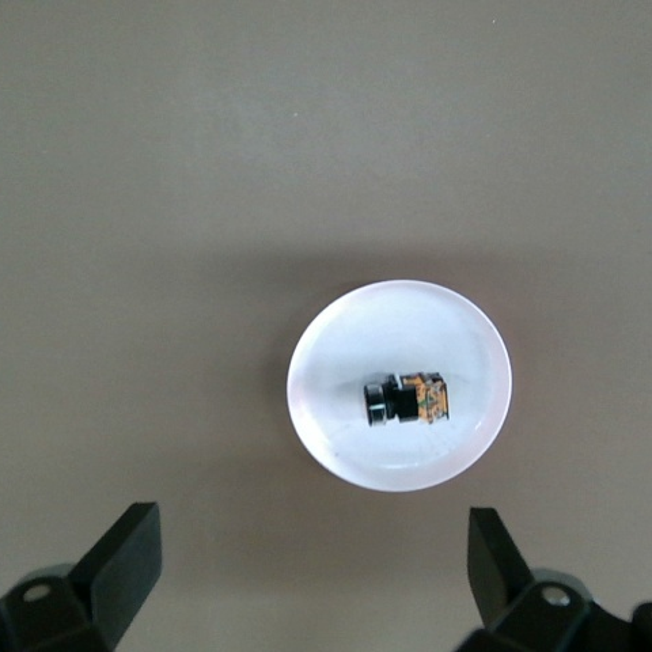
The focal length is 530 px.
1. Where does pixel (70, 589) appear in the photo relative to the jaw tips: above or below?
below
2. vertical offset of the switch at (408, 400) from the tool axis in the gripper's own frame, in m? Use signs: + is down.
0.028
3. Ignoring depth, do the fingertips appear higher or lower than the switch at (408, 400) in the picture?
lower
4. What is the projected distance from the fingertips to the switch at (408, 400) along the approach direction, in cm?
25.8
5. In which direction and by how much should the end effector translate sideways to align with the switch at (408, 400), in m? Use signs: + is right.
0.057
